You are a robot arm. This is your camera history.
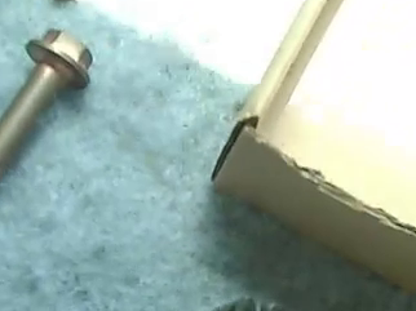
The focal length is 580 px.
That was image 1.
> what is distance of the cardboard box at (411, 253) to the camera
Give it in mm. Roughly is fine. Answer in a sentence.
The cardboard box at (411, 253) is at a depth of 158 millimeters.
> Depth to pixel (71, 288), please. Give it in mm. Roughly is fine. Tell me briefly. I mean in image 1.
The camera sees pixel (71, 288) at a depth of 175 millimeters.
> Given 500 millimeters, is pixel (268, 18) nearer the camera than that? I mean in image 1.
yes
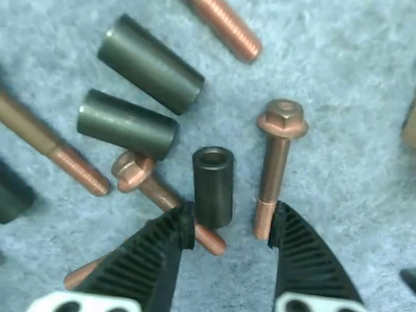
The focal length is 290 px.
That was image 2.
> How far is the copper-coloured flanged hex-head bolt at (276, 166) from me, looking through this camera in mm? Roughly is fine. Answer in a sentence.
The picture puts the copper-coloured flanged hex-head bolt at (276, 166) at a depth of 126 millimeters.
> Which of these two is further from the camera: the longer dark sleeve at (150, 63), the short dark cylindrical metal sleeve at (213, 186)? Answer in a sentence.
Between the short dark cylindrical metal sleeve at (213, 186) and the longer dark sleeve at (150, 63), the one that lies farther from the camera is the short dark cylindrical metal sleeve.
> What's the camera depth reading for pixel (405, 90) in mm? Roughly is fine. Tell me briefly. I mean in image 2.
In camera coordinates, pixel (405, 90) has a depth of 122 millimeters.
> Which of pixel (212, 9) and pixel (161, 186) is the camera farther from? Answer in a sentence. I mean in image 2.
Of the two, pixel (212, 9) and pixel (161, 186), the farther is pixel (161, 186).
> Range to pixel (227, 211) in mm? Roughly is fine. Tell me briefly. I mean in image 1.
The camera's distance to pixel (227, 211) comes out to 191 millimeters.
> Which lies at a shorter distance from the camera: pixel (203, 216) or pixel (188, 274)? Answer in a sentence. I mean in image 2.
Comparing pixel (203, 216) with pixel (188, 274), the nearer to the camera is pixel (203, 216).
